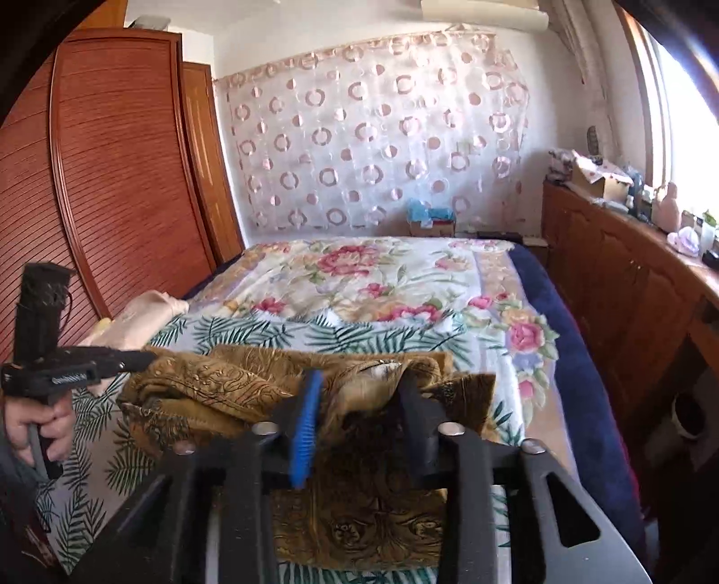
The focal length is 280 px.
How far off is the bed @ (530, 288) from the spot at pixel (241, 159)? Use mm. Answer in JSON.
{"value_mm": 2119}
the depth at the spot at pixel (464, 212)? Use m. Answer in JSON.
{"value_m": 1.729}
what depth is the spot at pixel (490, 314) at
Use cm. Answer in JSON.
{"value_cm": 74.2}
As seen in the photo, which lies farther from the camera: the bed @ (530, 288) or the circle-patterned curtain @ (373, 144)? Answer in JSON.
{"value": "circle-patterned curtain"}
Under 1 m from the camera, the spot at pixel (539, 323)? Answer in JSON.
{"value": true}
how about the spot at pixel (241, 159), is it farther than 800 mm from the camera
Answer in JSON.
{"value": true}
